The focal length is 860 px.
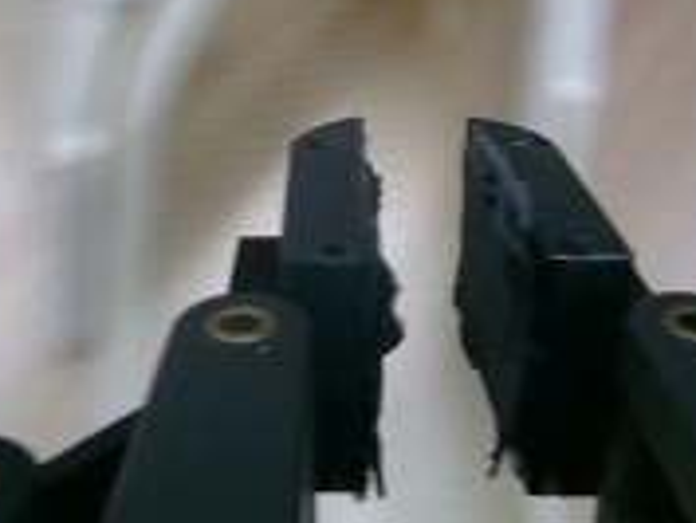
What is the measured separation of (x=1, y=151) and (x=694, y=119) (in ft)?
0.595

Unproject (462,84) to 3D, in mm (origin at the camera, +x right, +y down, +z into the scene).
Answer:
(28, -43, 205)

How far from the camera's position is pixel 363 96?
20.4cm

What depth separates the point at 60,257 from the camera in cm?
19.4

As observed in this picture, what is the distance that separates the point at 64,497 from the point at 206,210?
13.0cm

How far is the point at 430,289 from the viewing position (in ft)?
0.693

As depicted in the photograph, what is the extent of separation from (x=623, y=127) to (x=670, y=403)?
177mm

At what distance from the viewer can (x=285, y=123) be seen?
199mm

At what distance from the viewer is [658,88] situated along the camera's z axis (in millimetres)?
235

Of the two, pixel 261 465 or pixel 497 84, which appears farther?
pixel 497 84

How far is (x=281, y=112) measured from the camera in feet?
0.653

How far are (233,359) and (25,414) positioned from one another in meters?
0.135

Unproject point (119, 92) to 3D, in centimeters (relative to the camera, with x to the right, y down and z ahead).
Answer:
(-4.8, -3.5, 17.4)

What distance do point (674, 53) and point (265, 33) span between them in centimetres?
11.9

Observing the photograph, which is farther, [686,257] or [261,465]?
[686,257]

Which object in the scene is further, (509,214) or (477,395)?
(477,395)

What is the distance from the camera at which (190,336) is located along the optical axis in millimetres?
73

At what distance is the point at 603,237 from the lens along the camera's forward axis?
0.263 feet

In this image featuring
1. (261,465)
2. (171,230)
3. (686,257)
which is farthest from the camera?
(686,257)

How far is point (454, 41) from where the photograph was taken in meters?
0.205

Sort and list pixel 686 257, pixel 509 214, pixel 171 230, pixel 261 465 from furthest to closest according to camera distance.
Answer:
pixel 686 257, pixel 171 230, pixel 509 214, pixel 261 465

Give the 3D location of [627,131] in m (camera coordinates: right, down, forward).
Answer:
(0.075, -0.035, 0.230)
